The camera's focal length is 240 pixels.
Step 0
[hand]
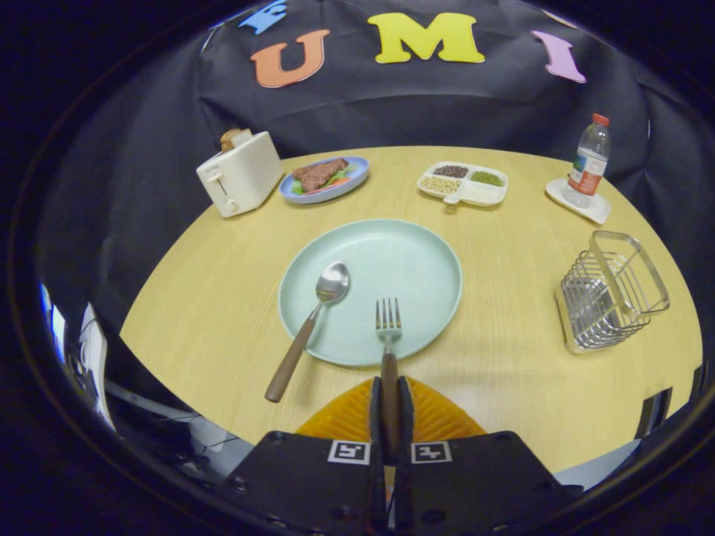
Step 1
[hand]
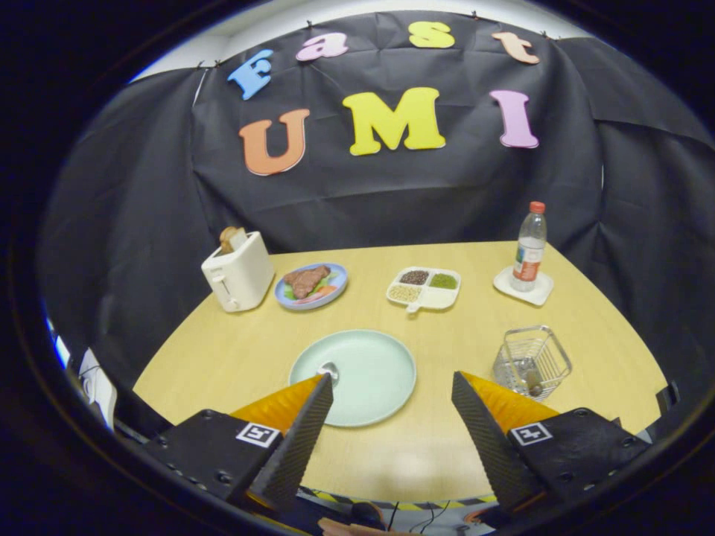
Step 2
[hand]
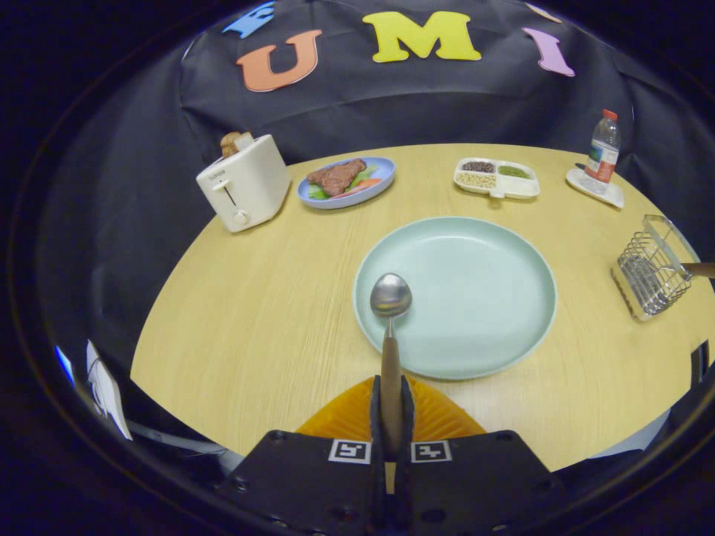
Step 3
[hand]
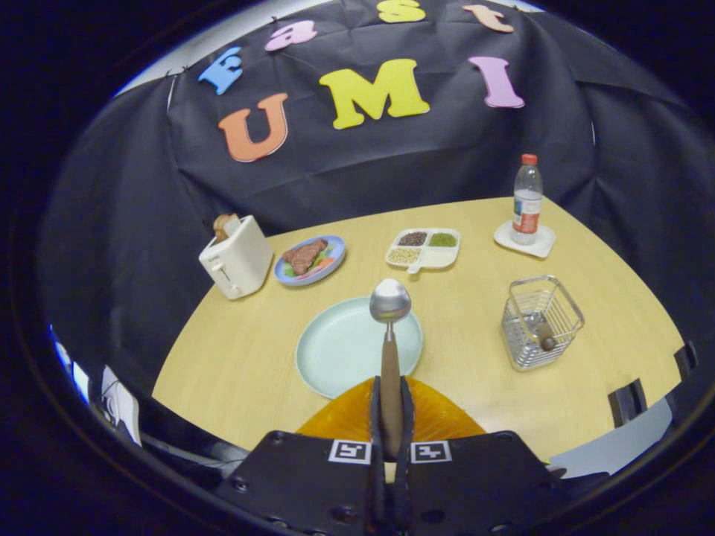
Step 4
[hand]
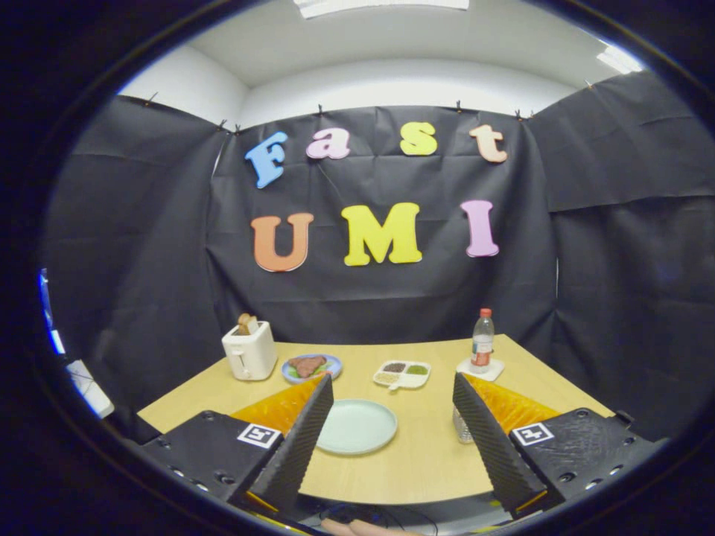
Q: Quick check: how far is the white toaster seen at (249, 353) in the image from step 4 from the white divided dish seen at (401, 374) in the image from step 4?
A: Around 46.5 centimeters
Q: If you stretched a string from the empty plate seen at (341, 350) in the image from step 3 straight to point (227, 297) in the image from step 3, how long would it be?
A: Around 40.4 centimeters
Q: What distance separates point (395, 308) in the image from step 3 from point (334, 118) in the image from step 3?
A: Around 87.8 centimeters
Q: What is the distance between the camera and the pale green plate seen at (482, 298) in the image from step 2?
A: Around 22.2 centimeters
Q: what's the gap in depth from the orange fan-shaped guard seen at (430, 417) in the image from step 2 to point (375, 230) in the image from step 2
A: Around 26.4 centimeters
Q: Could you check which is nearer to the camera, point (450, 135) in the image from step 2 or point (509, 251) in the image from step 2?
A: Point (509, 251) in the image from step 2
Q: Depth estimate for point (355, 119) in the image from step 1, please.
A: Around 74.8 centimeters
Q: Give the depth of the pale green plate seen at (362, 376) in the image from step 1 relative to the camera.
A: Around 35.6 centimeters
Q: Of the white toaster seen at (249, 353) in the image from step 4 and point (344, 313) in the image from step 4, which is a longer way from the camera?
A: Point (344, 313) in the image from step 4
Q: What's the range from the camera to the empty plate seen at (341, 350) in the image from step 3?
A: Around 36.8 centimeters
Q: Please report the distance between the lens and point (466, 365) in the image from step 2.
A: Around 17.4 centimeters
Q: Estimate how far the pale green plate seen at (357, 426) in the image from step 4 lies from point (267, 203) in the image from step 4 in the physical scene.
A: Around 113.7 centimeters
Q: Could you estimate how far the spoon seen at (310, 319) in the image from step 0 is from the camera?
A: Around 23.6 centimeters
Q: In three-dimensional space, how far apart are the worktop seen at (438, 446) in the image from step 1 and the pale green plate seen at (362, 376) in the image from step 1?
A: Around 18.1 centimeters
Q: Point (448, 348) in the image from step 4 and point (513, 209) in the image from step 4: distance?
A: Around 83.8 centimeters
